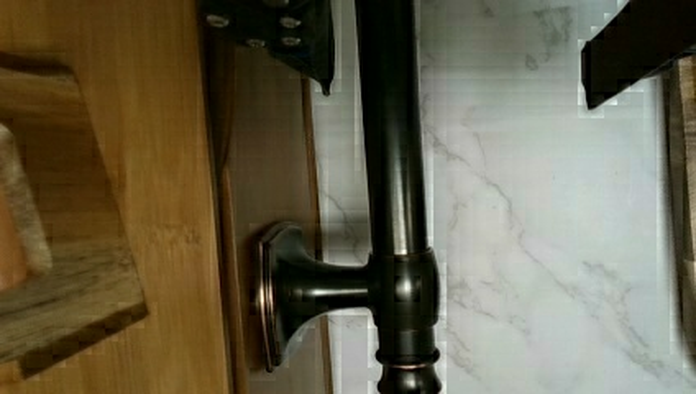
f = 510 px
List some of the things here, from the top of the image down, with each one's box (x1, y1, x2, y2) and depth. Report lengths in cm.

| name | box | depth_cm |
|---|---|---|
| wooden board | [0, 0, 230, 394] | 14.9 |
| dark bronze metal bar | [258, 0, 442, 394] | 18.2 |
| wooden board | [208, 34, 333, 394] | 19.1 |
| wooden board | [0, 57, 146, 384] | 13.4 |

